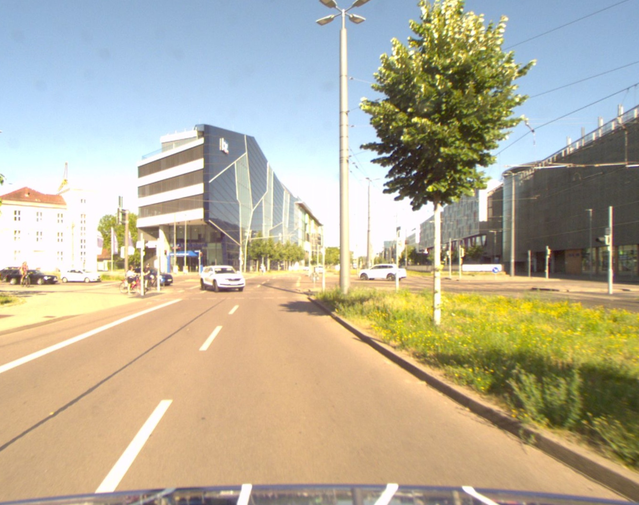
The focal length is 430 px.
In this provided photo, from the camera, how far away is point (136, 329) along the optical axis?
35.1ft

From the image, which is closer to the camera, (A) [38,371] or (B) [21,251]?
(A) [38,371]

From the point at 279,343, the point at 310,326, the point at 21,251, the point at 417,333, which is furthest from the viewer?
the point at 21,251

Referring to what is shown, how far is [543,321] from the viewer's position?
12783 mm

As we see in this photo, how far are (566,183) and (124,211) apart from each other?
8305 centimetres

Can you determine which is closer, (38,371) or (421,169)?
(38,371)

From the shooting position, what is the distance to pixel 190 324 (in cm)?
1172

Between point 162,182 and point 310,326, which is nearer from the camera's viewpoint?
point 310,326

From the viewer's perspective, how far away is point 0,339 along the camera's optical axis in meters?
8.95

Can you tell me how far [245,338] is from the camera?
998 cm

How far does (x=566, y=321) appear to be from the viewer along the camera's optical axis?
12.1 meters

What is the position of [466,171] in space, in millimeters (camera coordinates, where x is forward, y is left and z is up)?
(8079, -2424, 1387)

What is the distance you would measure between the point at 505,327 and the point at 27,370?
1028 cm

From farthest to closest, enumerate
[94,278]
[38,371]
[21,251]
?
[21,251], [94,278], [38,371]

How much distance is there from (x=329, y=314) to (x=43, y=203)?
7625cm

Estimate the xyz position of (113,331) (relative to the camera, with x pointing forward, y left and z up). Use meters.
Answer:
(10.53, 5.49, -2.07)

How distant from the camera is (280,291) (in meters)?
28.8

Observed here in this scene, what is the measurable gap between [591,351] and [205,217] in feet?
191

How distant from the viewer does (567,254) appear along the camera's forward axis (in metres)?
88.9

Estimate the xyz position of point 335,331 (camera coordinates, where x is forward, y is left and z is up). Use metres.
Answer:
(11.17, -0.30, -2.02)

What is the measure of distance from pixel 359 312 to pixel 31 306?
12.6 meters

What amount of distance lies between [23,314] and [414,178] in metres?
12.6

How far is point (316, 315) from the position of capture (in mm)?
14708
